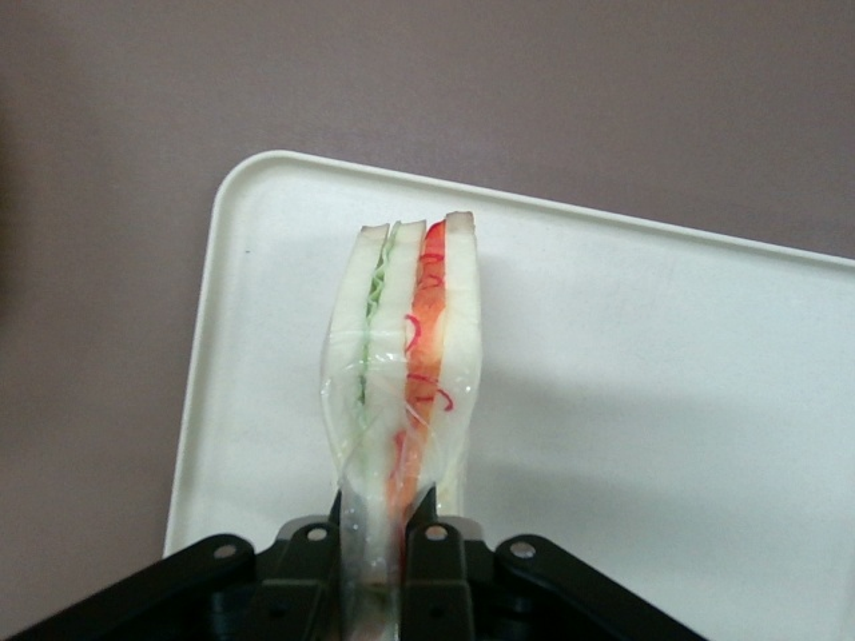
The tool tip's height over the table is 4.4 inches.
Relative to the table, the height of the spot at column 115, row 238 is 0.0 inches.
